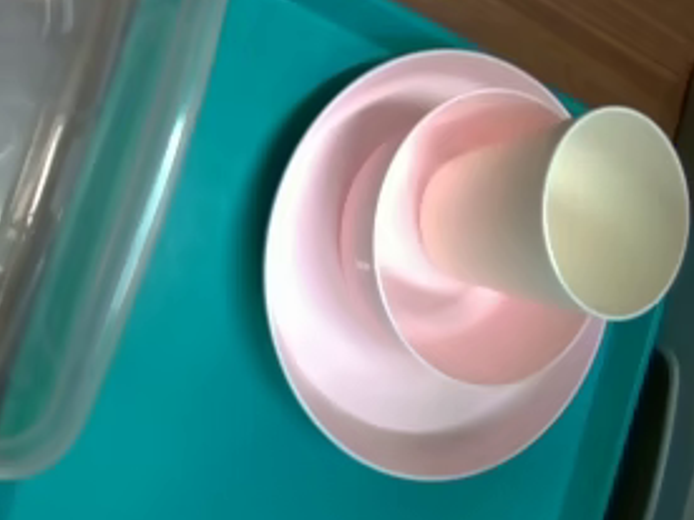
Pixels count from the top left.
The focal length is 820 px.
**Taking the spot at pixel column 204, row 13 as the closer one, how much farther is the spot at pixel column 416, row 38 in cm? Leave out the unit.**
14.8

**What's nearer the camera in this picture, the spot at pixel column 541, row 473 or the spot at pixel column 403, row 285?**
spot at pixel column 403, row 285

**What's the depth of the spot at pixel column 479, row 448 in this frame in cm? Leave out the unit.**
38.1

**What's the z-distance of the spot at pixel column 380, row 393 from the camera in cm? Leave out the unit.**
36.5

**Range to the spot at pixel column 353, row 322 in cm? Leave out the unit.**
35.5

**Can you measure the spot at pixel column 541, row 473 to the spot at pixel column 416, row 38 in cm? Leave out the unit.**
22.4

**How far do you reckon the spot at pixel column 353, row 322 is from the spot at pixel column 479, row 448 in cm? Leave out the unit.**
8.7

